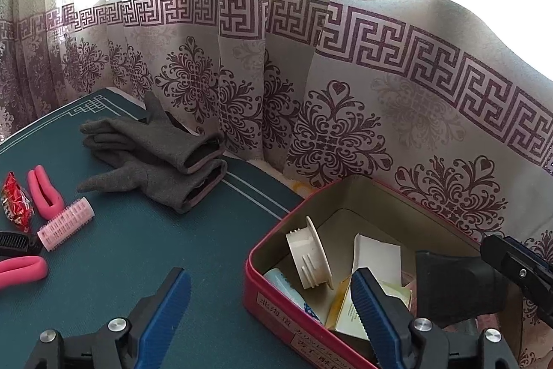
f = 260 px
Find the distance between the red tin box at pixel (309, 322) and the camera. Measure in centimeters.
14.8 cm
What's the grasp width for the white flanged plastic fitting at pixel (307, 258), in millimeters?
25 mm
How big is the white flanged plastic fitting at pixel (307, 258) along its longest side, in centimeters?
4.9 cm
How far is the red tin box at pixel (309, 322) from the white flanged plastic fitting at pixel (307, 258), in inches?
2.3 in
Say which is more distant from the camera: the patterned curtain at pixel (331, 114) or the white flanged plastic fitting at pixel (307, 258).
the patterned curtain
